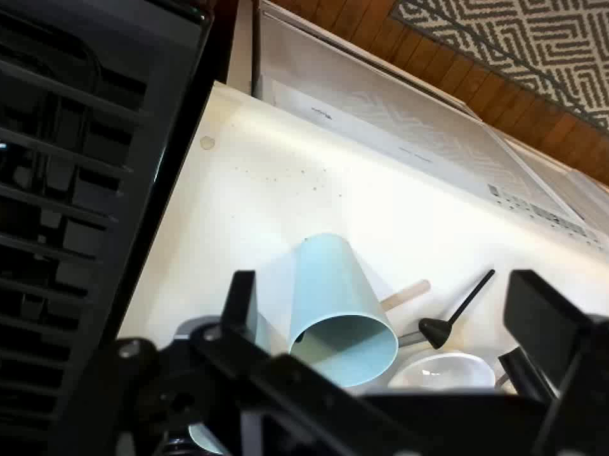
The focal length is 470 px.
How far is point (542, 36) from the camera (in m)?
1.272
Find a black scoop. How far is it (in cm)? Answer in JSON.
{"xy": [436, 330], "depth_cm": 52.9}
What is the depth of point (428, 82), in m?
1.326
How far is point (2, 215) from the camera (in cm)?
41.3
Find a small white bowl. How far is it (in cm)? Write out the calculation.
Pixel: (443, 370)
Endpoints: (399, 373), (493, 370)
Apparent span = √((493 - 399)² + (373 - 370)²) = 94 px
Actual span ≈ 10.9 cm
Distance from the camera = focal length · actual span / apparent span = 470 · 10.9 / 94 = 54.5 cm
